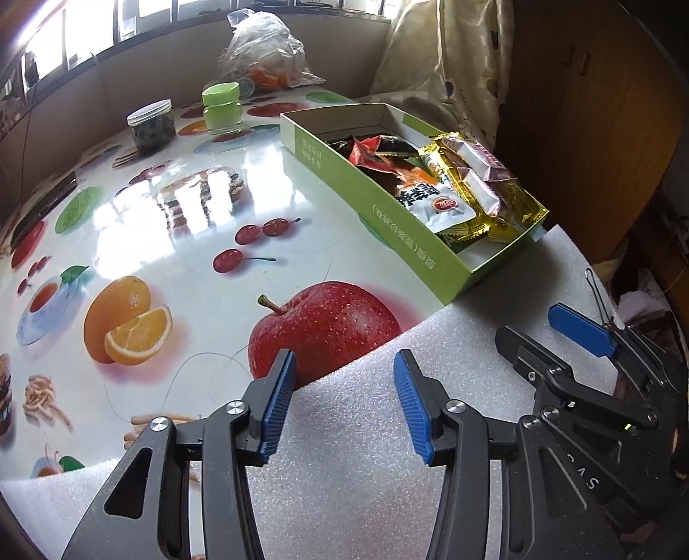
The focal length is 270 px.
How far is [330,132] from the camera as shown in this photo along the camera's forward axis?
27.4cm

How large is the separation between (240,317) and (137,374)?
0.073 m

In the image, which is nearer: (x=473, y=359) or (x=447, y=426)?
(x=447, y=426)

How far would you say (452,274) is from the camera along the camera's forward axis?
13.9 centimetres

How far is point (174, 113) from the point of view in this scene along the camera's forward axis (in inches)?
14.07

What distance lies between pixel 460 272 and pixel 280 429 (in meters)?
0.115

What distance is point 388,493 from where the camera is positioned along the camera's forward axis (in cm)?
8.9

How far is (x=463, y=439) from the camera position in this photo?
6.0 centimetres

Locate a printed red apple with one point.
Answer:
(325, 330)

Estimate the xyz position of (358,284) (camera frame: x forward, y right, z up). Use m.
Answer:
(0.159, 0.010, 0.003)

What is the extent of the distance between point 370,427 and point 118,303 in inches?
6.85

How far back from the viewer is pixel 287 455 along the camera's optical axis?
0.097m

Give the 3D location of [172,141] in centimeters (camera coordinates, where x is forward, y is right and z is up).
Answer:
(27.3, -24.1, 20.9)

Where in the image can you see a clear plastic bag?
(267, 54)

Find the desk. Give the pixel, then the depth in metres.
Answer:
(181, 241), 0.166 metres

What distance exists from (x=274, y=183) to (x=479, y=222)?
171 mm

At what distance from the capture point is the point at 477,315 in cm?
14.6

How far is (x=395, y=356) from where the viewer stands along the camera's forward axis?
11.8cm

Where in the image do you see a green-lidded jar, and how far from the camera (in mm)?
(222,108), 254 mm

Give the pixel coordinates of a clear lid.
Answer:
(149, 111)

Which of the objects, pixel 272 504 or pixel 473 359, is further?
pixel 473 359

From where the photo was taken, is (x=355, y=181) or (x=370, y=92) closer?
(x=355, y=181)
